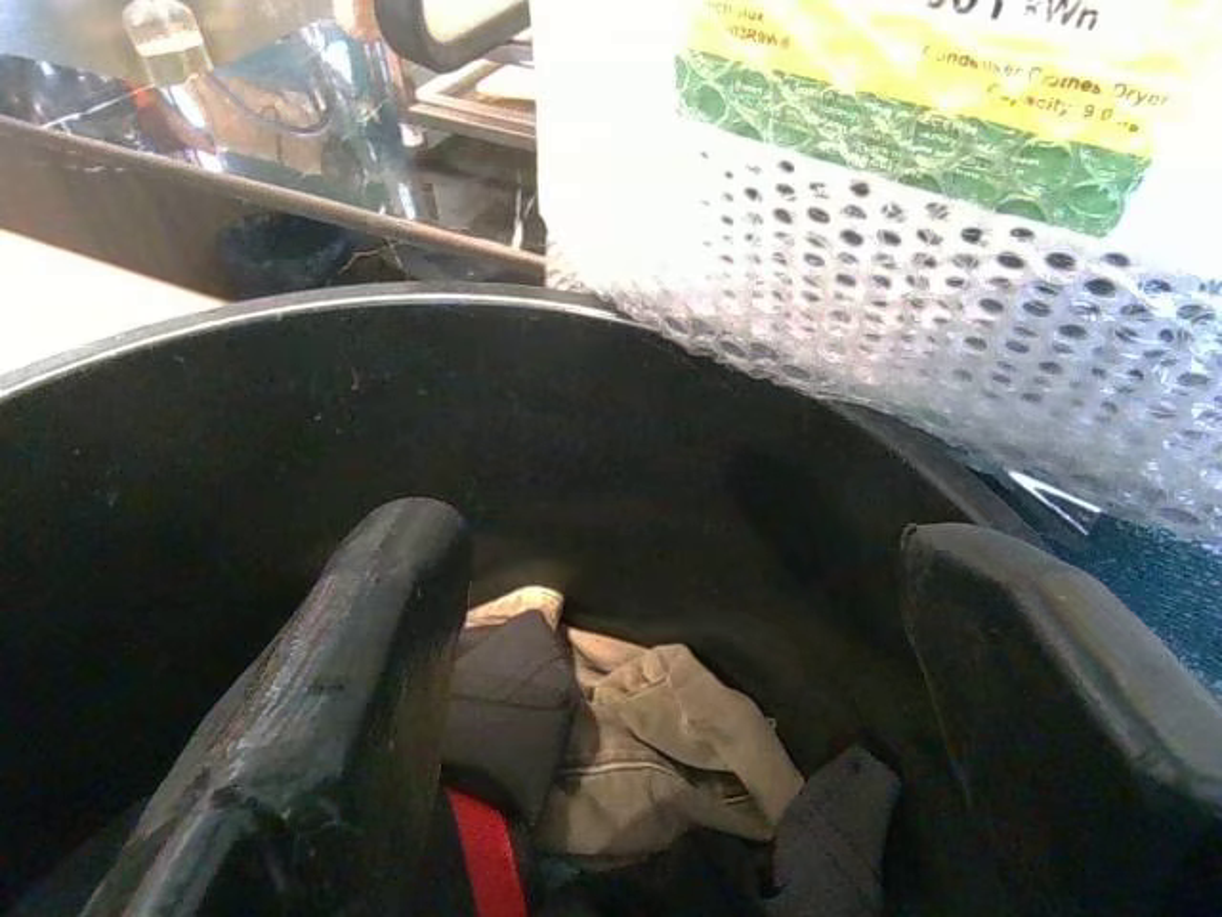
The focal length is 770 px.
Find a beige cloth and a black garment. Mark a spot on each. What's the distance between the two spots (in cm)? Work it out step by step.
Beige cloth: pixel (676, 753), depth ≈ 25.9 cm
Black garment: pixel (516, 696), depth ≈ 24.1 cm
Offset in the image plane ≈ 5.7 cm
Depth offset = 25.9 - 24.1 = 1.8 cm
Total distance = sqrt(offset in the image plane^2 + depth offset^2) = sqrt(5.7^2 + 1.8^2) = 6.0 cm
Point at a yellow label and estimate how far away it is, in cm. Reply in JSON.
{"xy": [1089, 71], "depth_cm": 11.7}
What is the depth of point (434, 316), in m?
0.223
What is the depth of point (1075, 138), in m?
0.124
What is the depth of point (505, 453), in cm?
25.7
